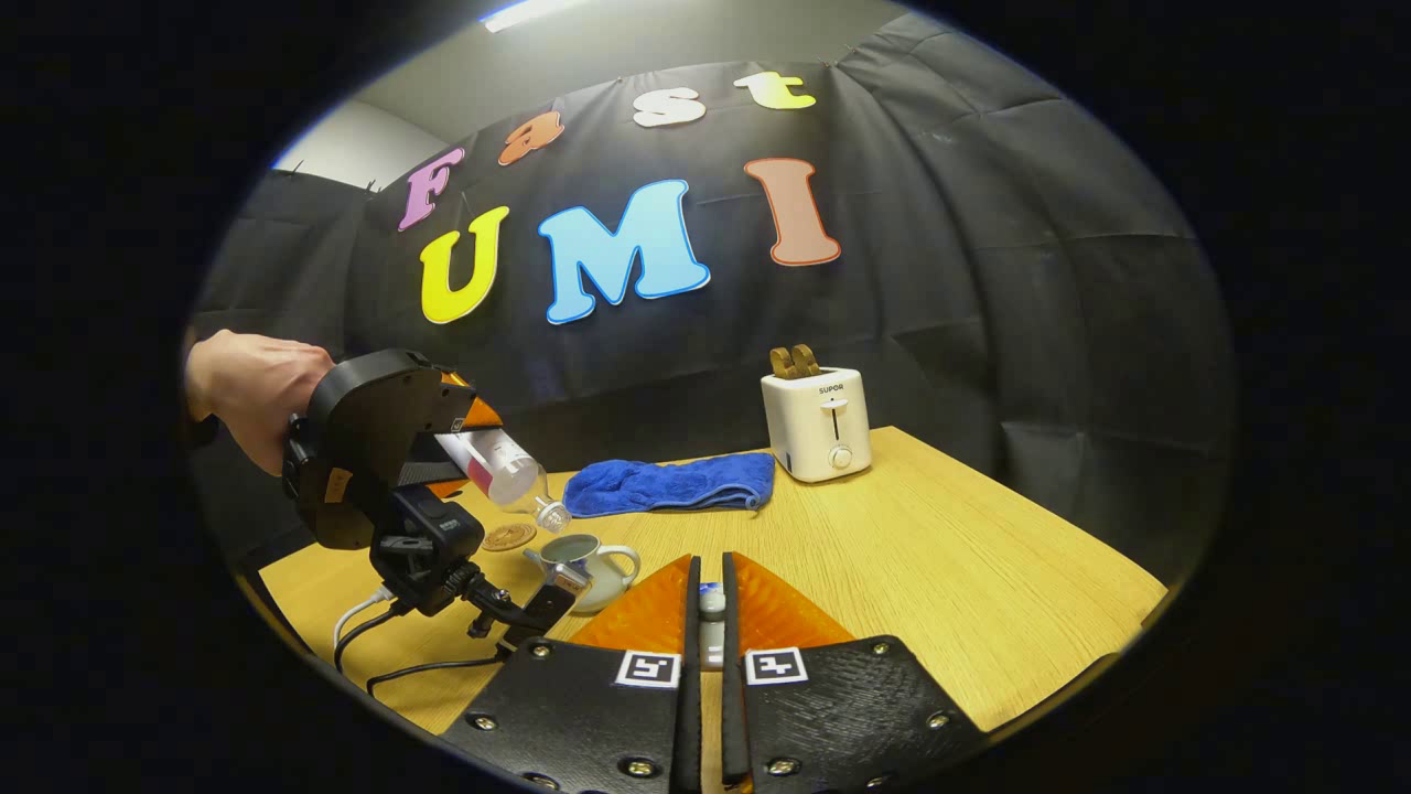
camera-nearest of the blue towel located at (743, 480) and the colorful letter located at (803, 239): the blue towel
